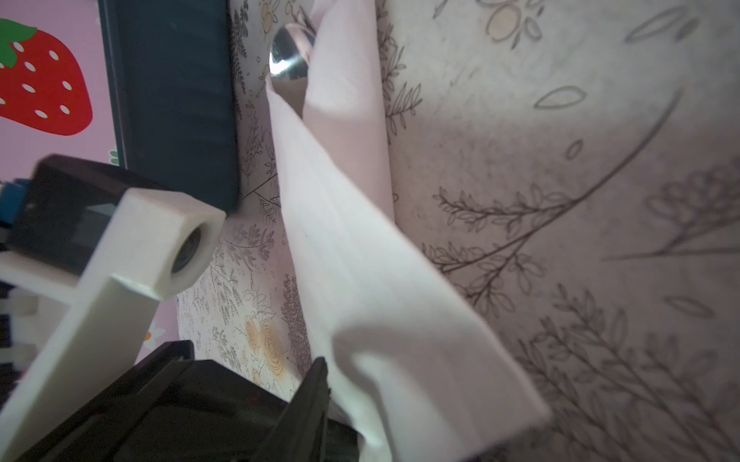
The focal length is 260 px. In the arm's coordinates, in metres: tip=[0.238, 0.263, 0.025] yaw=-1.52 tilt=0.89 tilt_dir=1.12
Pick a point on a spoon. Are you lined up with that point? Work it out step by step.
Spoon: at (291, 47)
Going straight down, the gripper lands at: (392, 355)
Gap right in the picture ≈ -0.031 m
Gap up in the picture ≈ 0.115 m
Picture right, in the arm's axes = (cos(yaw), sin(yaw)) = (cos(-1.52), sin(-1.52)) = (0.051, -0.999)
Picture up, in the arm's axes = (-sin(yaw), cos(yaw)) = (0.999, 0.051)
Move = gap right × picture right + gap up × picture up = -0.031 × (0.051, -0.999) + 0.115 × (0.999, 0.051) = (0.113, 0.037) m
Goal = tip + move = (0.238, 0.263) + (0.113, 0.037) = (0.351, 0.300) m
Length of the move = √(0.113² + 0.037²) = 0.119 m
Lined up (within 0.02 m)? 0.119 ≥ 0.02, so no
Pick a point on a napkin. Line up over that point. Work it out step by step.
Napkin: at (433, 392)
Going straight down, the gripper lands at: (392, 355)
Gap right in the picture ≈ 0.026 m
Gap up in the picture ≈ 0.004 m
Picture right, in the arm's axes = (cos(yaw), sin(yaw)) = (cos(-1.52), sin(-1.52)) = (0.051, -0.999)
Picture up, in the arm's axes = (-sin(yaw), cos(yaw)) = (0.999, 0.051)
Move = gap right × picture right + gap up × picture up = 0.026 × (0.051, -0.999) + 0.004 × (0.999, 0.051) = (0.005, -0.026) m
Goal = tip + move = (0.238, 0.263) + (0.005, -0.026) = (0.243, 0.237) m
Length of the move = √(0.005² + (-0.026)²) = 0.026 m
Already lined up (within 0.02 m)? 0.026 ≥ 0.02, so no
